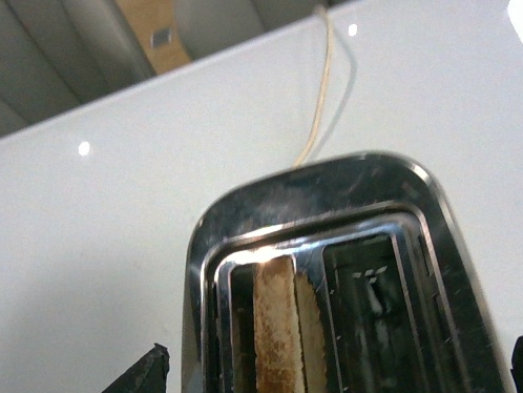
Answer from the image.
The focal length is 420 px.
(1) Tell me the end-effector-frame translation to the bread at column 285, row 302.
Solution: 0.4 inches to the left; 1.4 inches down; 2.7 inches forward
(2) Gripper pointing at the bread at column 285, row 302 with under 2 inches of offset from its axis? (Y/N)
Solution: Y
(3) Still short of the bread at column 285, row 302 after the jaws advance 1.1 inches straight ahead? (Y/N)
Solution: Y
